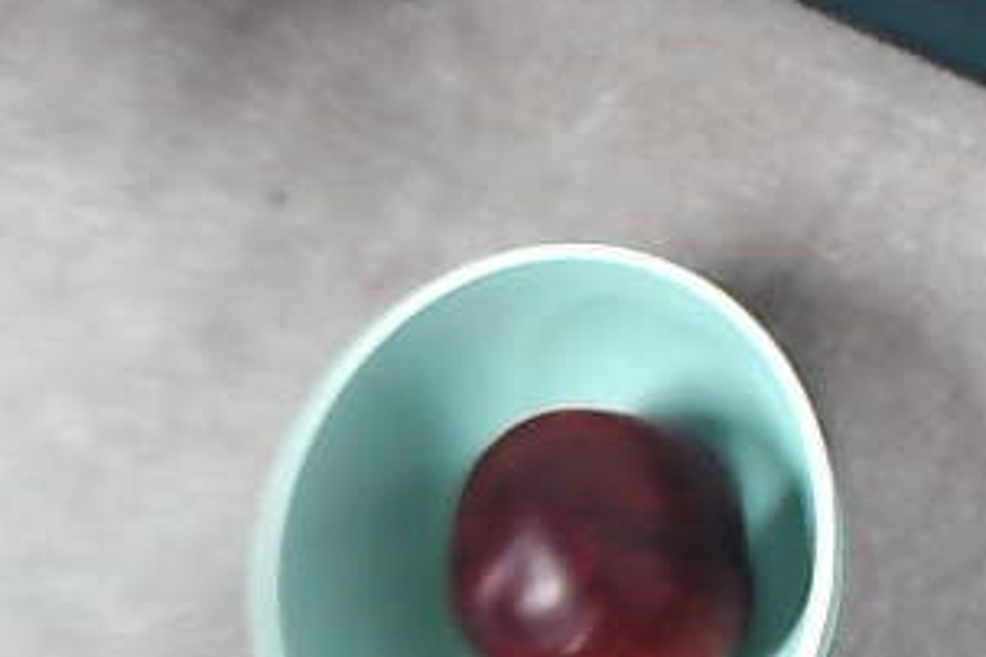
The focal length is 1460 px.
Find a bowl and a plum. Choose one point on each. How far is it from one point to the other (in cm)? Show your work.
Bowl: at (362, 645), depth ≈ 30.0 cm
Plum: at (600, 561), depth ≈ 26.6 cm
Offset across the image ≈ 5.5 cm
Depth offset = 30.0 - 26.6 = 3.4 cm
Total distance = √(offset across the image² + depth offset²) = √(5.5² + 3.4²) = 6.5 cm
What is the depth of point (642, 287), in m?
0.286
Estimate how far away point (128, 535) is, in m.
0.378
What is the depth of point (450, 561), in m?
0.280
